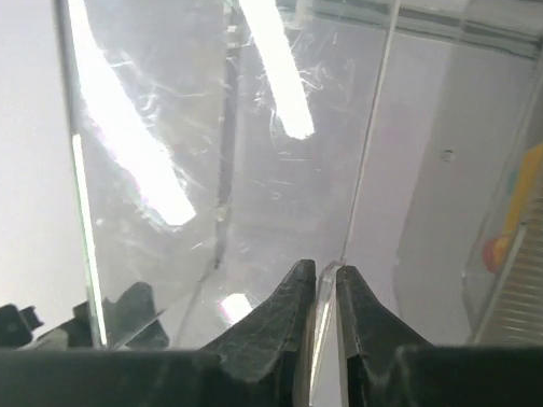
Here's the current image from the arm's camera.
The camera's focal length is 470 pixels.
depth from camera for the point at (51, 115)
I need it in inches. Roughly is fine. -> About 28in from the camera.
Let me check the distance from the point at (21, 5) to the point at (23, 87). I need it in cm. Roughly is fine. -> Around 11cm, point to point.
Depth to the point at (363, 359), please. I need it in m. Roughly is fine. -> Looks like 0.07m.
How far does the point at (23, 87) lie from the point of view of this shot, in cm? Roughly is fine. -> Roughly 71cm from the viewpoint.
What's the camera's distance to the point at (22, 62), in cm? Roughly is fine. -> Around 71cm.
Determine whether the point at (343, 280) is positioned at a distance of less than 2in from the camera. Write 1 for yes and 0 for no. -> 0
